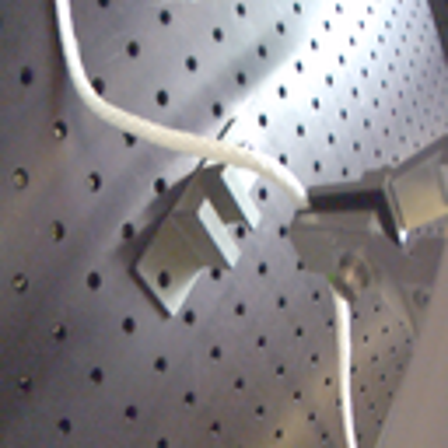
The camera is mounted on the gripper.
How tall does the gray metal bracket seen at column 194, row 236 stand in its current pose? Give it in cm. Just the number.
2.9
